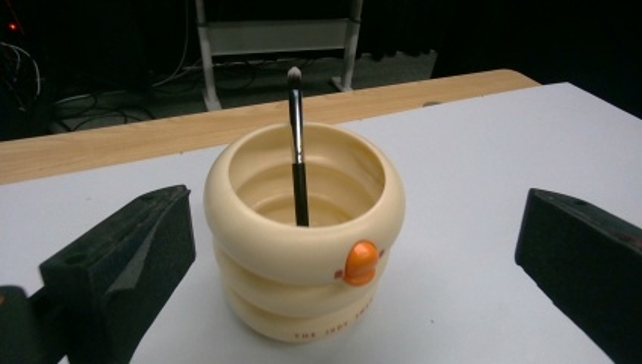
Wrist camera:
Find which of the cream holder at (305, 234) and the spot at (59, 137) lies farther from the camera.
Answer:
the spot at (59, 137)
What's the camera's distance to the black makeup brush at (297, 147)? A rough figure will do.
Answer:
7 in
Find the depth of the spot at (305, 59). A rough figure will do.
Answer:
83 in
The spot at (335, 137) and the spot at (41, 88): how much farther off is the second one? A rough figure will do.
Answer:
47 in
